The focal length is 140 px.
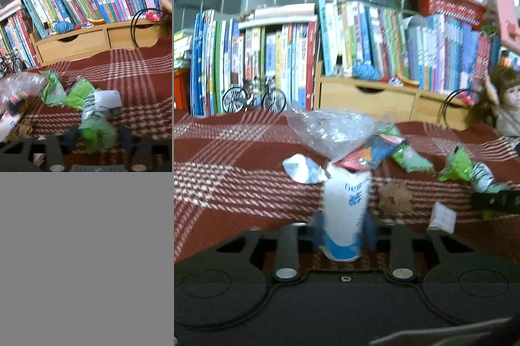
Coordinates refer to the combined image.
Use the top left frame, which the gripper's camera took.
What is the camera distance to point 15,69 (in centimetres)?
52.6

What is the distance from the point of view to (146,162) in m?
0.056

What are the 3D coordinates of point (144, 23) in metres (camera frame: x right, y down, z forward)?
(0.173, -0.194, 0.370)

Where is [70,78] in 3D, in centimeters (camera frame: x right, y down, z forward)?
(-3.7, -1.9, 33.1)

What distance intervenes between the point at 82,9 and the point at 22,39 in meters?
0.255

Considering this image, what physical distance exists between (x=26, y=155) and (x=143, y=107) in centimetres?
17.2

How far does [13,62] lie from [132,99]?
0.508 meters

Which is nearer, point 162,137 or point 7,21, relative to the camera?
point 162,137

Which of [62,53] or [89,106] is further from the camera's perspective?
[62,53]

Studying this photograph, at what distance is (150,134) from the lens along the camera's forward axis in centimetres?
15.0

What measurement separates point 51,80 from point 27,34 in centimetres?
29.3

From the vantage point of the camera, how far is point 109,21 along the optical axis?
409 mm

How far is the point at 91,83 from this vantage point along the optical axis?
0.285 meters

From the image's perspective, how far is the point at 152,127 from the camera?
15.6 cm

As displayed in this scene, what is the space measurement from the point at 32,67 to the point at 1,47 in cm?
19.3

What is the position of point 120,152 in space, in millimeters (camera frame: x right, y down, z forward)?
(39, 75, 143)

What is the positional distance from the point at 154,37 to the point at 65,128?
0.373 m

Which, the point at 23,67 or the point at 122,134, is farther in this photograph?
the point at 23,67

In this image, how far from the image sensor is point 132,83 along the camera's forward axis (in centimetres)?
24.7

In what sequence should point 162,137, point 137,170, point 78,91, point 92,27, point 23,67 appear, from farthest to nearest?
point 23,67
point 92,27
point 78,91
point 162,137
point 137,170

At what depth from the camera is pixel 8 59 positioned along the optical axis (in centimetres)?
53.2

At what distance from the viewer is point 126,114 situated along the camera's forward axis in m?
0.188

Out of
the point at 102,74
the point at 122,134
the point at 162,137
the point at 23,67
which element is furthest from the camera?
the point at 23,67
